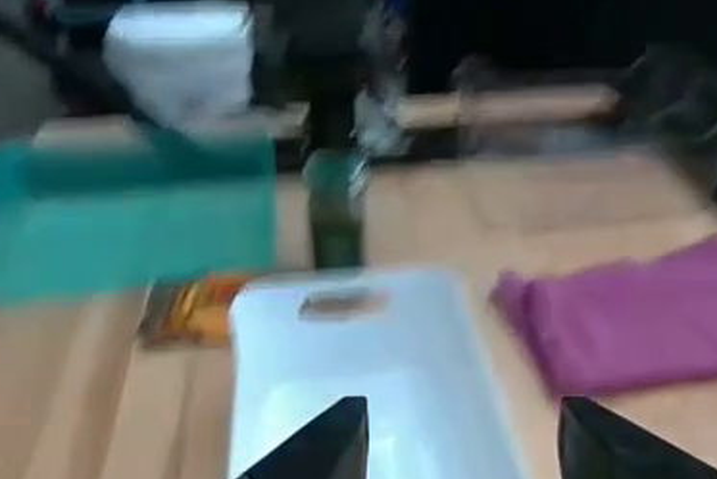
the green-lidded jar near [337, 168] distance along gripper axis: 36.4 centimetres.
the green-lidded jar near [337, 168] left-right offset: Left by 5.8 centimetres.
